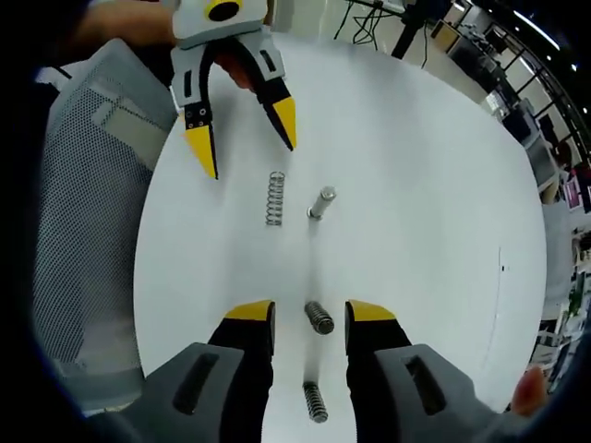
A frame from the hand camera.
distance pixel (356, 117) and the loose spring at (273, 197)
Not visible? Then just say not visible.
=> ~6.5 inches
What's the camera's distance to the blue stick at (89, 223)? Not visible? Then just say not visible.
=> not visible
